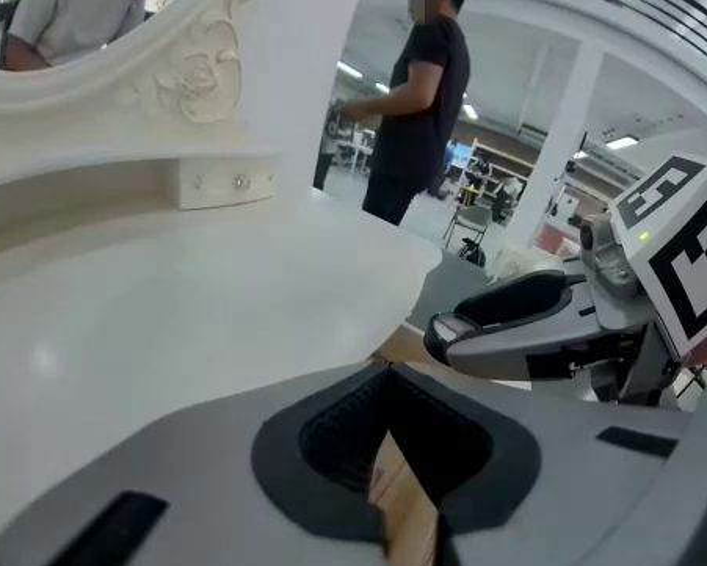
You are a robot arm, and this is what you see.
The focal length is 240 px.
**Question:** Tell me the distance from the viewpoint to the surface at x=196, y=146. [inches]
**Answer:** 10.0 inches.

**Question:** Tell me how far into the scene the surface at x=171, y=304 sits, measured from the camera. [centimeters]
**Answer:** 17.8 centimeters.

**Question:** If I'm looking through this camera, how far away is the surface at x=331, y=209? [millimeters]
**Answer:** 428 millimeters.

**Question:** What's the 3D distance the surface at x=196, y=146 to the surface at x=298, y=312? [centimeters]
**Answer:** 25.9 centimeters.

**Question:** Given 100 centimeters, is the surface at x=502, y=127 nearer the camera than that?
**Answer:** No.

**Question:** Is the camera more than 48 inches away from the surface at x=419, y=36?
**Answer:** No.

